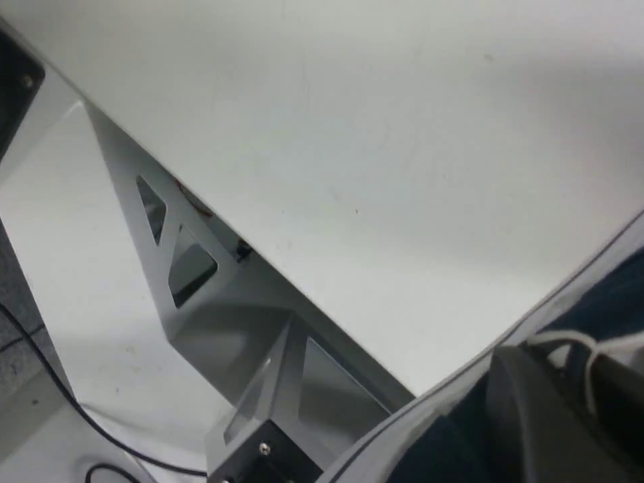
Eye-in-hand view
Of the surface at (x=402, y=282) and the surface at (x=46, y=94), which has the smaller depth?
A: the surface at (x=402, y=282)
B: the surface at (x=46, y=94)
A

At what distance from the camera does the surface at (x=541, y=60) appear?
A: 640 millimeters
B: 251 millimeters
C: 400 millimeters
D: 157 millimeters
B

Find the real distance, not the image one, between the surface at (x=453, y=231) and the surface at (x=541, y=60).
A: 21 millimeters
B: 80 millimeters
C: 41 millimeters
B

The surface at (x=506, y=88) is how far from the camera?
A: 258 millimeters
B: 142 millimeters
A

